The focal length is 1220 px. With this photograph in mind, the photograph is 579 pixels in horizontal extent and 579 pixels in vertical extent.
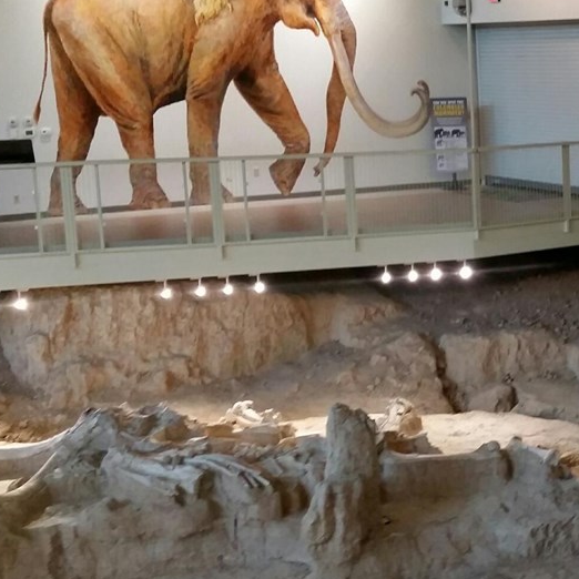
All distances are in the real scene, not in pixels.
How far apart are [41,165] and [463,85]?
7971mm

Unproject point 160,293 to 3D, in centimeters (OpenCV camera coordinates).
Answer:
(-181, 5, 1717)

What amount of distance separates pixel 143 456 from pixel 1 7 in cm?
813

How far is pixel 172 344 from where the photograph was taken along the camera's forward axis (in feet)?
56.6

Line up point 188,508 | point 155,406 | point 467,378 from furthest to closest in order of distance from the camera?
point 467,378
point 155,406
point 188,508

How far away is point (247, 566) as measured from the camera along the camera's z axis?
11756 mm

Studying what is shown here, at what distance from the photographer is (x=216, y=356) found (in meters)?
17.4

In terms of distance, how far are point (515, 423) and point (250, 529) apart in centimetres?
531

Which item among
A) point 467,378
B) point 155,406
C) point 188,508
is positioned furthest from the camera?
point 467,378

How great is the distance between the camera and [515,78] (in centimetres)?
1929

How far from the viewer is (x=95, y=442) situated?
508 inches

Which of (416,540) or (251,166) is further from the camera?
(251,166)

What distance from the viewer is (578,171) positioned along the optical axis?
1647 centimetres

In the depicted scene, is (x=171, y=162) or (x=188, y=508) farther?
(x=171, y=162)

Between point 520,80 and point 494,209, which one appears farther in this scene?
point 520,80

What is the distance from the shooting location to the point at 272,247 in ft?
51.5

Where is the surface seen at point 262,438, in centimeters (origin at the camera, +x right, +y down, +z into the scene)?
(-32, 176, 1442)

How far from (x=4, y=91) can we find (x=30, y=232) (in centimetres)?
328

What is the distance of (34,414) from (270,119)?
557 cm

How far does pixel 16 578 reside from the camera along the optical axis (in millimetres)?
11354

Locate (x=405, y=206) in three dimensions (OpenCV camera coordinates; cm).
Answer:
(151, -107, 1589)

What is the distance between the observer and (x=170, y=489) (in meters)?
11.8

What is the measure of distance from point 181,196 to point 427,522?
567 cm
